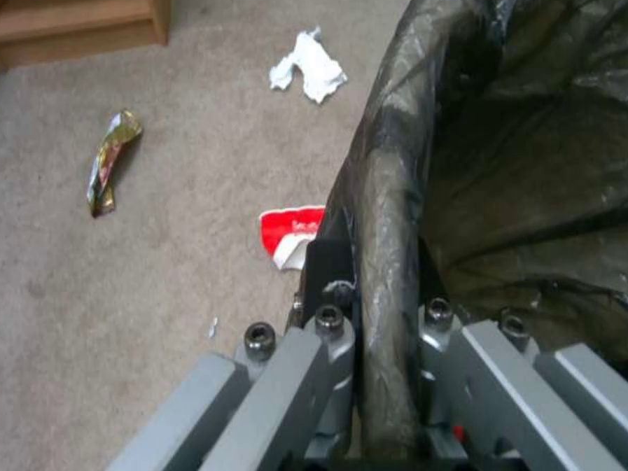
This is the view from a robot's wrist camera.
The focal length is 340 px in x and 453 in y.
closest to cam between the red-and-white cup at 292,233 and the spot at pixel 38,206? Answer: the red-and-white cup at 292,233
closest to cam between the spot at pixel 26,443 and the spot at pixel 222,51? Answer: the spot at pixel 26,443
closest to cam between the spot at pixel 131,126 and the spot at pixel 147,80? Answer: the spot at pixel 131,126
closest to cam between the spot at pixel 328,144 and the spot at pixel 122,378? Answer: the spot at pixel 122,378
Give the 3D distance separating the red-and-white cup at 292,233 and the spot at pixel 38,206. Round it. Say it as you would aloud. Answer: forty-eight centimetres
